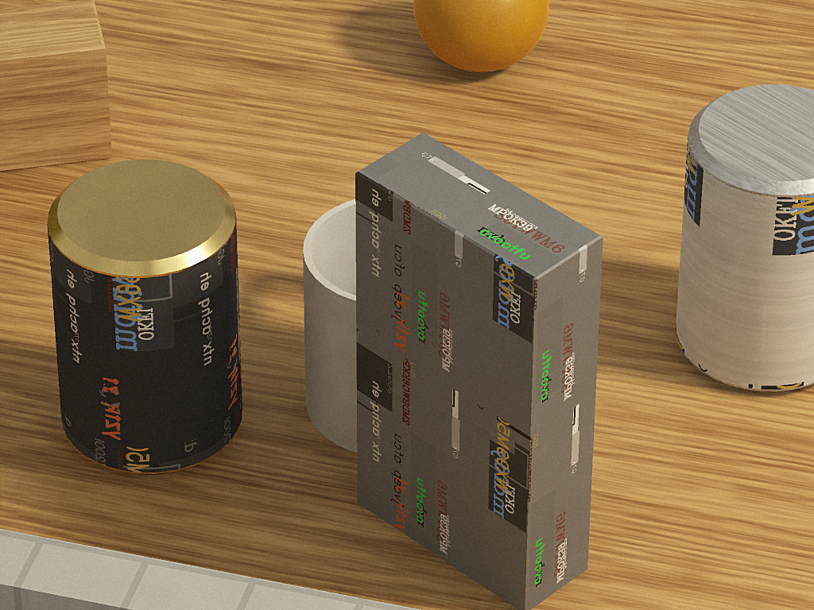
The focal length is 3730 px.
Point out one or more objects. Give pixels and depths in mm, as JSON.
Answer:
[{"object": "can", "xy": [146, 315], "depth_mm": 1449}]

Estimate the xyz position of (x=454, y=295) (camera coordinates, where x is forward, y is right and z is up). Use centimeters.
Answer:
(137.9, 1.7, 0.4)

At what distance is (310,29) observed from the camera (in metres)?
1.752

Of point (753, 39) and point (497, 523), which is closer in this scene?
point (497, 523)

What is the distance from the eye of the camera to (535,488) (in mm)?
1405

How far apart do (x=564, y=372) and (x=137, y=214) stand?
0.628 ft

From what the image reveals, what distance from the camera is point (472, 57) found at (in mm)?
1699

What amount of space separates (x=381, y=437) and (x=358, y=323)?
0.169 ft

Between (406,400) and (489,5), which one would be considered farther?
(489,5)

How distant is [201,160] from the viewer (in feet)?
5.484

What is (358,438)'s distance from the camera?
1.470 meters

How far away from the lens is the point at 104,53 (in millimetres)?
1635

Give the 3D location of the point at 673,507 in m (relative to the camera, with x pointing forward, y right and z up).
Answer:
(1.493, 0.107, -0.081)

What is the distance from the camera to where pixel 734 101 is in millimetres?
1521

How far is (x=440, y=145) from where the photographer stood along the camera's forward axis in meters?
1.401

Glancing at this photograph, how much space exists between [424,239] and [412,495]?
13.0 cm

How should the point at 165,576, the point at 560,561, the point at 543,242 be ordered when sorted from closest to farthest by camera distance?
the point at 165,576, the point at 543,242, the point at 560,561

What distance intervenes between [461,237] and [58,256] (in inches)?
7.16
